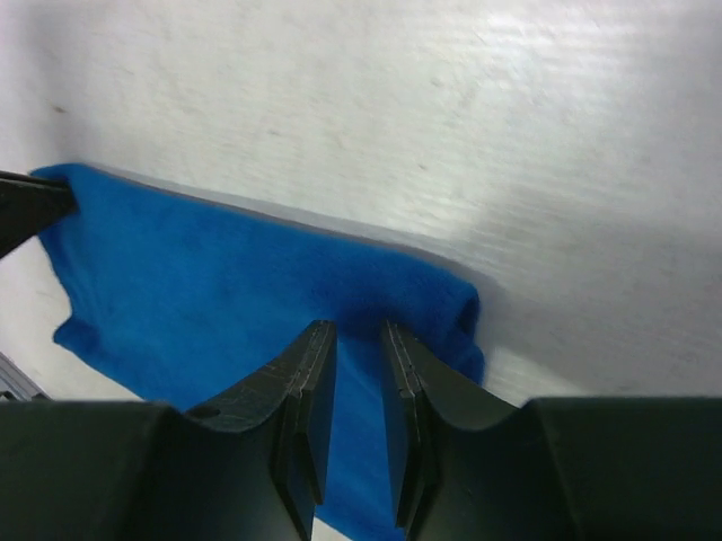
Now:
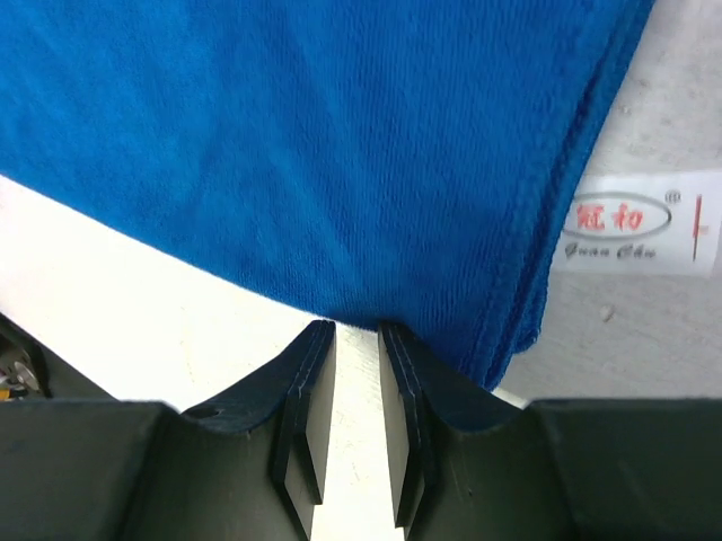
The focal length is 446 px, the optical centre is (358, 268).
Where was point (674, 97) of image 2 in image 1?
hidden
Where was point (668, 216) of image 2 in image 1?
hidden
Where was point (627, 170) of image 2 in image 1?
hidden
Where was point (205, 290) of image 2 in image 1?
hidden
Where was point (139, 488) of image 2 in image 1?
on the gripper
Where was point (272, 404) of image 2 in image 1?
on the gripper
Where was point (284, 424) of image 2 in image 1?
on the gripper
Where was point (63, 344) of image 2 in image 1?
hidden
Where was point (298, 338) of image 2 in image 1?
on the gripper
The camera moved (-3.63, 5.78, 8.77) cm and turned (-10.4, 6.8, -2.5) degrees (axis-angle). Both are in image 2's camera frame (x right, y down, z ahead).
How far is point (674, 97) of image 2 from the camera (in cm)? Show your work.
Same point in image 1: hidden, so can't triangulate
Depth by eye ≈ 8.8 cm
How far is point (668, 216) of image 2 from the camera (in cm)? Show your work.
Same point in image 1: hidden, so can't triangulate
Depth by eye ≈ 9.8 cm
